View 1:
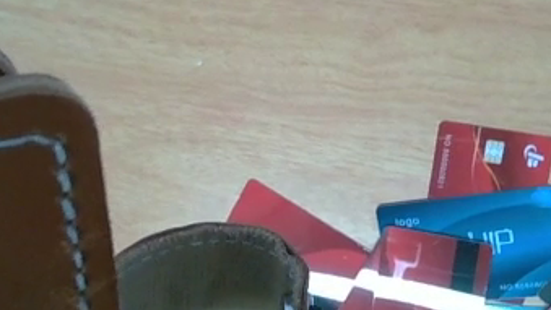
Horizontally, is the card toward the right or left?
right

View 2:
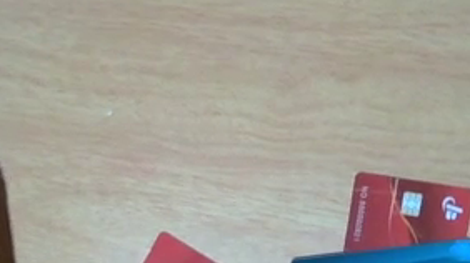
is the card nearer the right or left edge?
right

